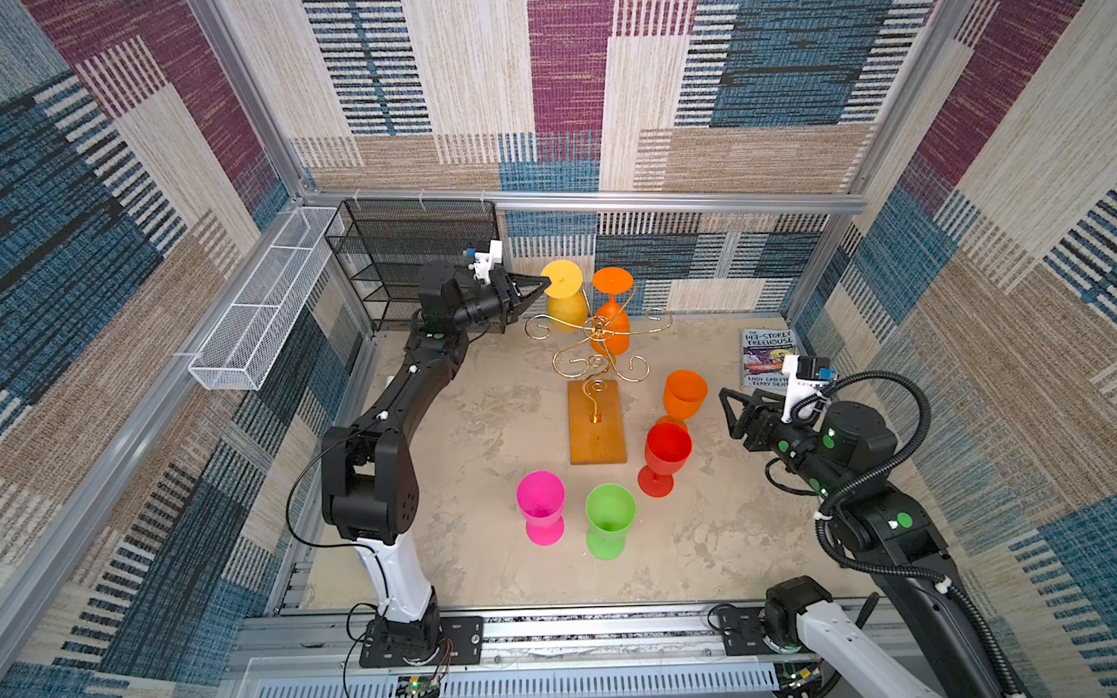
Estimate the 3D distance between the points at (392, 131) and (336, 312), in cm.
47.7
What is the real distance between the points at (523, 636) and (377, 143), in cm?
96.5
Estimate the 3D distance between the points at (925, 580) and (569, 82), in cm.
88.6
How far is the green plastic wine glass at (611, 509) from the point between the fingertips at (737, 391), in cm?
31.5
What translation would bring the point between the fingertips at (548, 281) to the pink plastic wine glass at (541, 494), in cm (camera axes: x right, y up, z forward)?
-1.5, -38.7, 2.9
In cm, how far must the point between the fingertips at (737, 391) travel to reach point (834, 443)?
20.3
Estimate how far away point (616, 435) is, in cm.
98.5
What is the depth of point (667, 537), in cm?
85.6
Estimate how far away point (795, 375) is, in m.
0.583
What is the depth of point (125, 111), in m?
0.577
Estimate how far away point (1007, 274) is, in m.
0.655
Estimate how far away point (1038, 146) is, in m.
0.608
